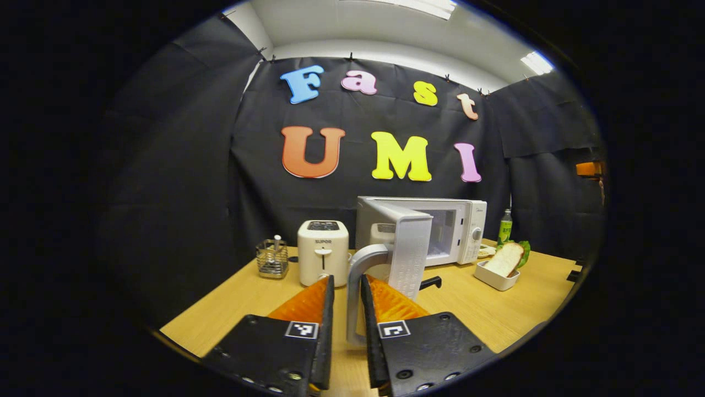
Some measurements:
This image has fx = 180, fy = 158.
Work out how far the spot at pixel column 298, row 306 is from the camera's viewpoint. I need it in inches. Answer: 3.4
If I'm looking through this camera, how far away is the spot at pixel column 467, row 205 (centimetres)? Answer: 44.4
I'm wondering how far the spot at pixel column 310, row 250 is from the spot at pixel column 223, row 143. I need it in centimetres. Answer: 68.1
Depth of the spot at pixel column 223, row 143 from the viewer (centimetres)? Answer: 60.4
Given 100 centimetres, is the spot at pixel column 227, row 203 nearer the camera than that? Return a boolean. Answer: True
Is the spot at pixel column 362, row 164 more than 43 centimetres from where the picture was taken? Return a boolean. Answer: True
